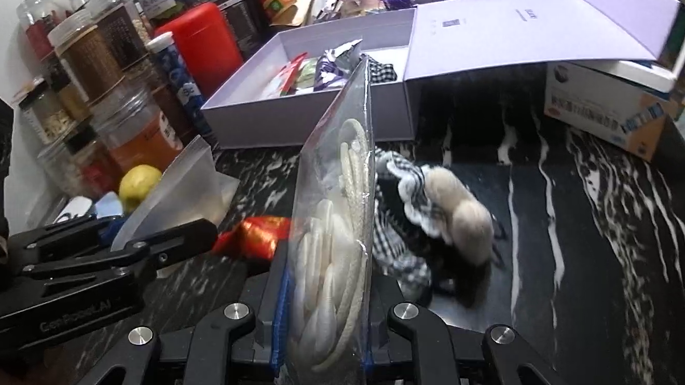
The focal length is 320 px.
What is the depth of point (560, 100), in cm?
21.7
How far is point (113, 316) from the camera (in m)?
0.094
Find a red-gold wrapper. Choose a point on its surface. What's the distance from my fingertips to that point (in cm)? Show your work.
Where the fingertips would meet: pixel (323, 252), depth: about 12.9 cm
Red-gold wrapper: pixel (260, 234), depth: about 20.2 cm
Ahead = object depth - fingertip depth = 20.2 - 12.9 = 7.3 cm
Right of the fingertips: about -4.0 cm
Down from the fingertips: about 0.9 cm
Total distance = sqrt(ahead^2 + right^2 + down^2) = sqrt(7.3^2 + (-4.0)^2 + 0.9^2) = 8.4 cm
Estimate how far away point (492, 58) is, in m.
0.210
